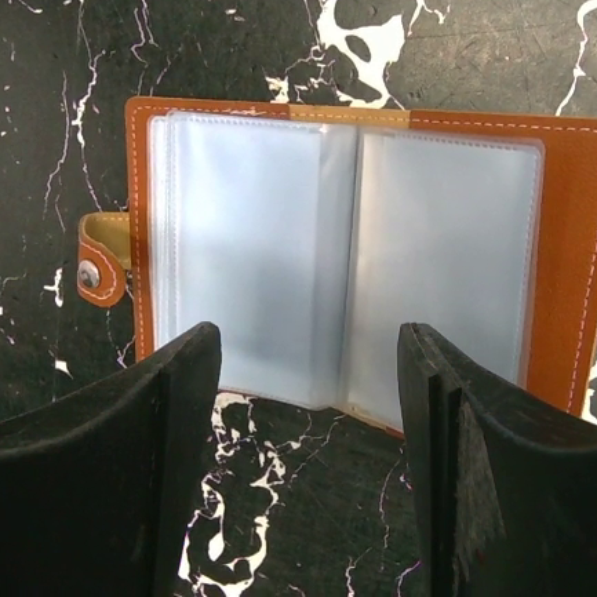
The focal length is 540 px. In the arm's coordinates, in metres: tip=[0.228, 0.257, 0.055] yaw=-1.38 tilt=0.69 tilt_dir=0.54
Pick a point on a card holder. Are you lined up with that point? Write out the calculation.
Card holder: pixel (466, 224)
Going straight down, the gripper lands at: (333, 303)
Offset right in the image ~ 0.040 m
Offset up in the image ~ 0.030 m
Image right, in the arm's axes = (cos(yaw), sin(yaw)) = (cos(-1.38), sin(-1.38)) = (0.190, -0.982)
Image up, in the arm's axes = (-sin(yaw), cos(yaw)) = (0.982, 0.190)
Move = offset right * image right + offset up * image up = 0.040 * (0.190, -0.982) + 0.030 * (0.982, 0.190) = (0.037, -0.034) m
New position = tip + move = (0.228, 0.257) + (0.037, -0.034) = (0.265, 0.223) m
Distance to move = sqrt(0.037**2 + (-0.034)**2) = 0.050 m
Lined up (within 0.02 m)? 0.050 >= 0.02, so no
